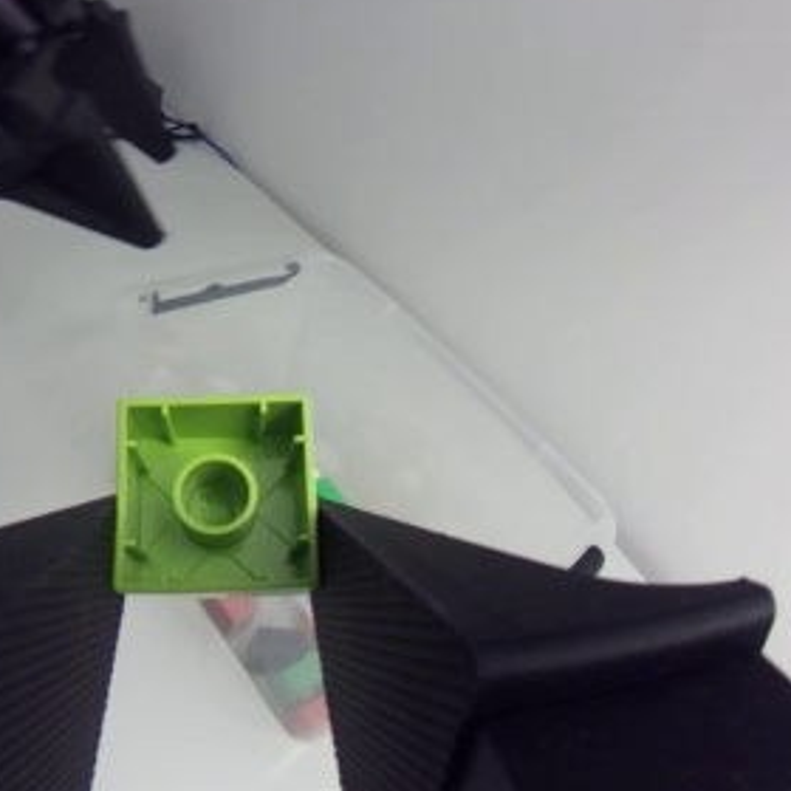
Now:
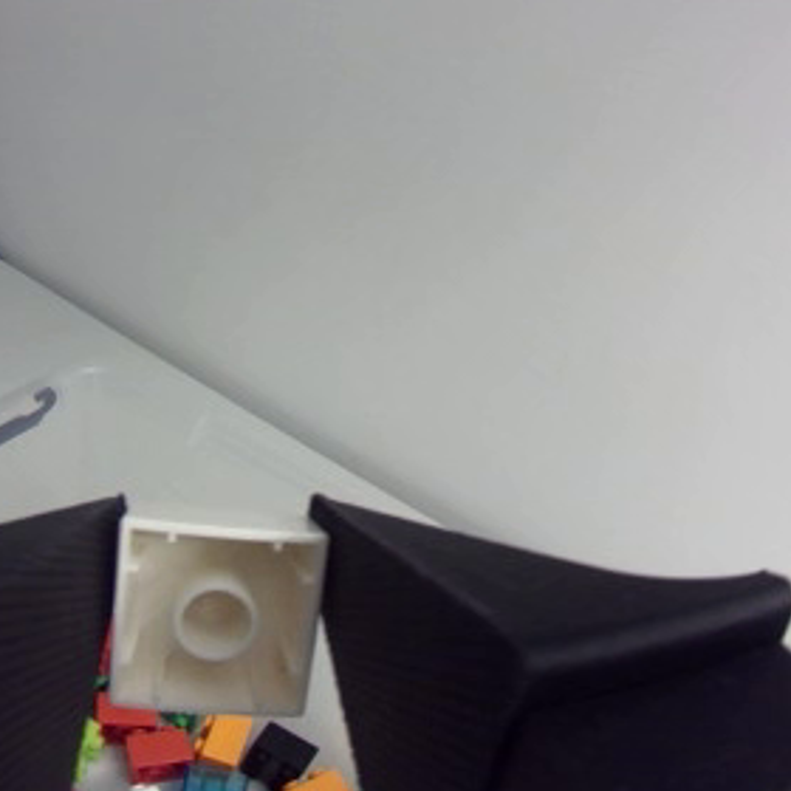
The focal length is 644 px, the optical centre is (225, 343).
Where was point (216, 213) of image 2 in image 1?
[424, 171]
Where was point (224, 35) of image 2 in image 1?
[455, 34]
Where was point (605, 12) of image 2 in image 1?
[737, 86]
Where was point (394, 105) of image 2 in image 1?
[571, 121]
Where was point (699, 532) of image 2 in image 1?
[729, 520]
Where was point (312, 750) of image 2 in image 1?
hidden
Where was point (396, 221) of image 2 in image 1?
[557, 210]
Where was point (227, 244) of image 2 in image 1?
[428, 197]
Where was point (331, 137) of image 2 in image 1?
[522, 133]
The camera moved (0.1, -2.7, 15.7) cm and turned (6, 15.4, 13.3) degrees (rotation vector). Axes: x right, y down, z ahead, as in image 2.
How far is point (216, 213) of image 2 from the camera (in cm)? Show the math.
In image 1: (424, 171)
Lens distortion: too large to triangulate
Depth ≈ 56.9 cm
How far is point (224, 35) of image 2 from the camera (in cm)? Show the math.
In image 1: (455, 34)
Lens distortion: too large to triangulate
Depth ≈ 50.2 cm
